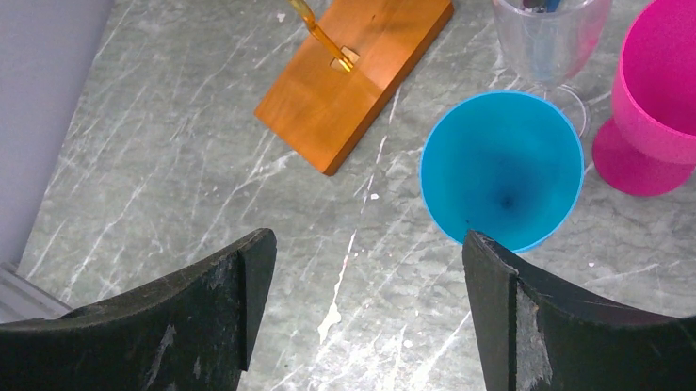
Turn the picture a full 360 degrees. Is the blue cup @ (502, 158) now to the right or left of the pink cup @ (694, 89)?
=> left
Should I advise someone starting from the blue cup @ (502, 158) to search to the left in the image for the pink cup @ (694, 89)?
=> no
